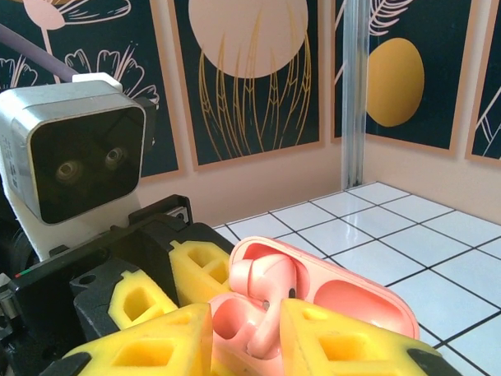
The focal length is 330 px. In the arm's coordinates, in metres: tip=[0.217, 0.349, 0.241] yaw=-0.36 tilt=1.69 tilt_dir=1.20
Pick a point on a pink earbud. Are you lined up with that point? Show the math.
Pink earbud: pixel (266, 279)
Going straight down, the gripper lands at: (246, 330)
Gap right in the picture ≈ 0.007 m
Gap up in the picture ≈ 0.009 m
Picture right, in the arm's axes = (cos(yaw), sin(yaw)) = (cos(-0.36), sin(-0.36)) = (0.936, -0.352)
Picture up, in the arm's axes = (-sin(yaw), cos(yaw)) = (0.352, 0.936)
Move = gap right · picture right + gap up · picture up = 0.007 · (0.936, -0.352) + 0.009 · (0.352, 0.936) = (0.010, 0.006) m
New position = tip + move = (0.217, 0.349) + (0.010, 0.006) = (0.227, 0.355) m
Distance to move = √(0.010² + 0.006²) = 0.012 m
Lined up (within 0.02 m)? 0.012 < 0.02, so yes
